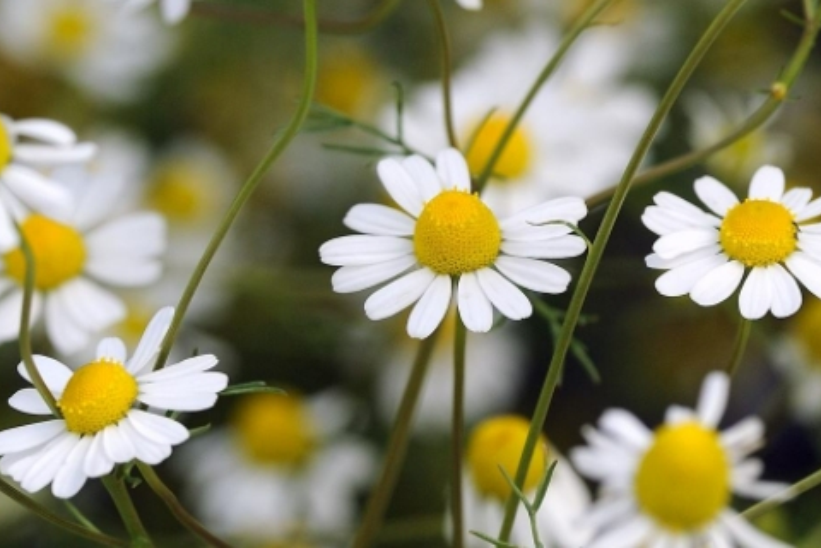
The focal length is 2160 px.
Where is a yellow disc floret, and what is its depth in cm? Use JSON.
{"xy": [683, 476], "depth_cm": 19.7}
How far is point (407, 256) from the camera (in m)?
0.168
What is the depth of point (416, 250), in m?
0.167
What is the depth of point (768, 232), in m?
0.166
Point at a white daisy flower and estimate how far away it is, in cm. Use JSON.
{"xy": [450, 249], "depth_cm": 16.4}
